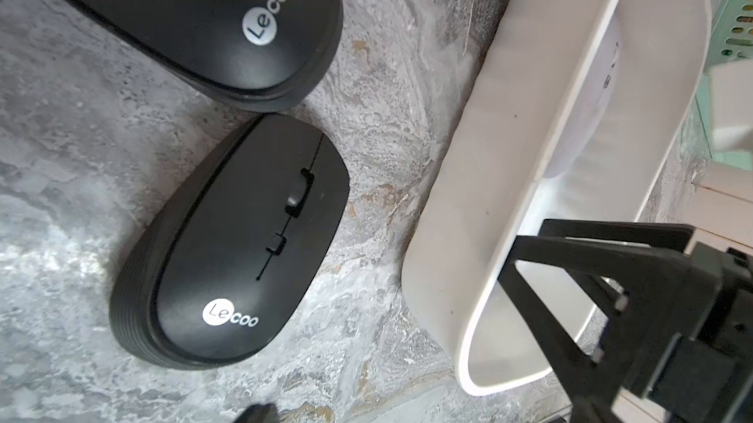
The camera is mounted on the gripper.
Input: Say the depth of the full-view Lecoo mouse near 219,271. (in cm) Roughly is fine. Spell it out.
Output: Thirteen centimetres.
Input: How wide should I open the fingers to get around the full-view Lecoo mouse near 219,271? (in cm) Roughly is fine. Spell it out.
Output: Six centimetres.
